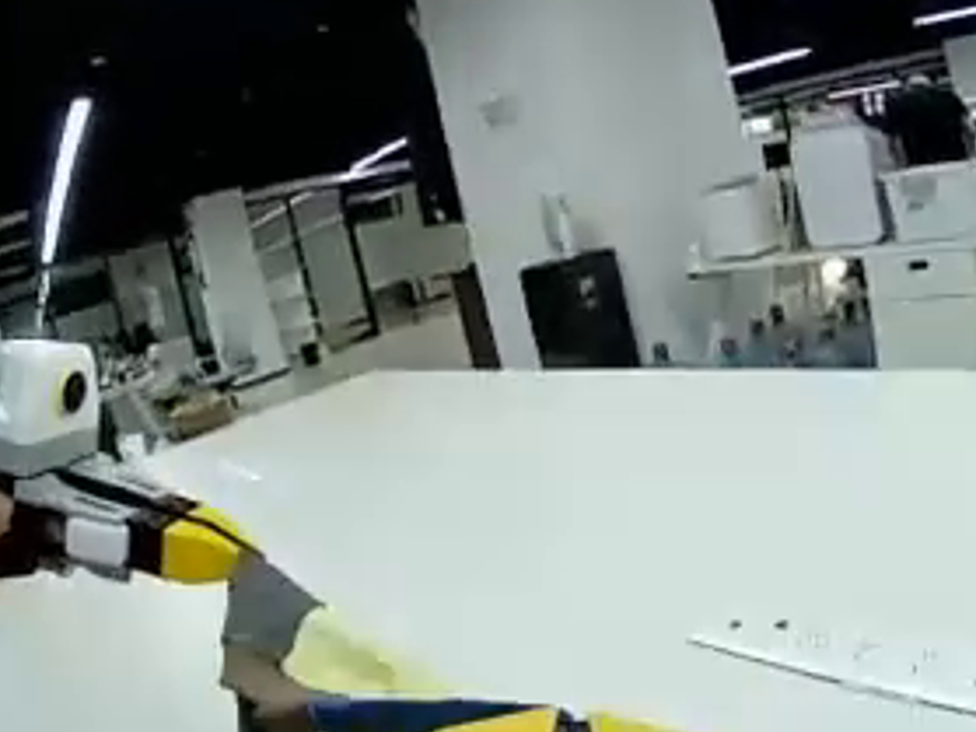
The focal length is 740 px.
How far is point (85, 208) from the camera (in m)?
4.97
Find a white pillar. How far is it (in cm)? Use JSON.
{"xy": [568, 29], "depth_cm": 278.0}
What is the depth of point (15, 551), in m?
0.31
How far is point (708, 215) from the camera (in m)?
2.68
